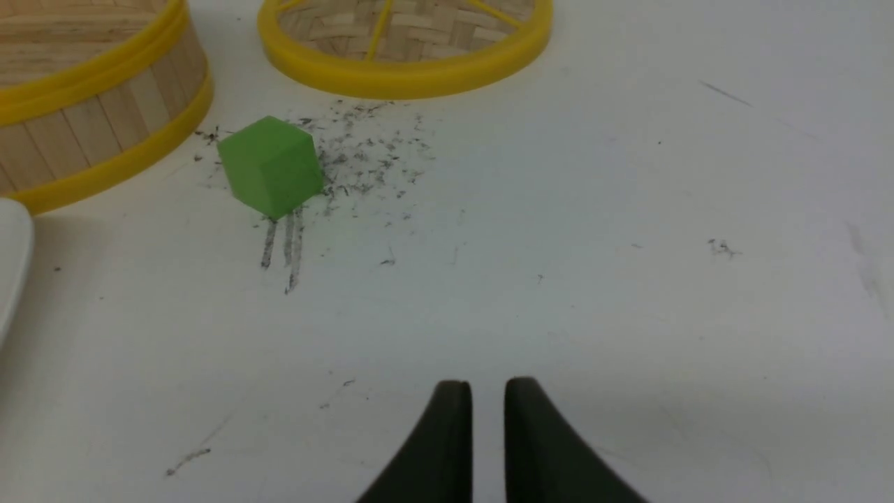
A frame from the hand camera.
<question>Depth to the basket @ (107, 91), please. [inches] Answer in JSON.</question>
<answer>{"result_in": 12.8}</answer>
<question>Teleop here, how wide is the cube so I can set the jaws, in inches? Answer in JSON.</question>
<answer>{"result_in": 1.9}</answer>
